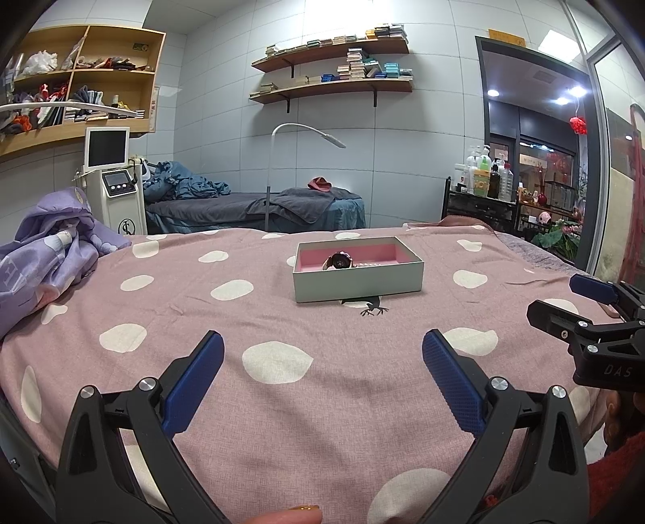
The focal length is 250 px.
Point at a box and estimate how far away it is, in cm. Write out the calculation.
Pixel: (397, 271)
Edge pixels: (293, 273), (423, 262)
Size in the image = √((423 - 293)² + (273 - 262)²) = 130 px
True size ≈ 19.6 cm
Distance from the camera = focal length × true size / size in the image = 250 × 19.6 / 130 = 37.7 cm
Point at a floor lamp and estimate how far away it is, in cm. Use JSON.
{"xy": [327, 137], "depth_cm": 120.8}
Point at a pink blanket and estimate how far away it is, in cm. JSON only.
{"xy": [323, 406], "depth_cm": 17.7}
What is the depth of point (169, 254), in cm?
52.1
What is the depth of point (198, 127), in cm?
213.5
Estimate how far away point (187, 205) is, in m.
1.448
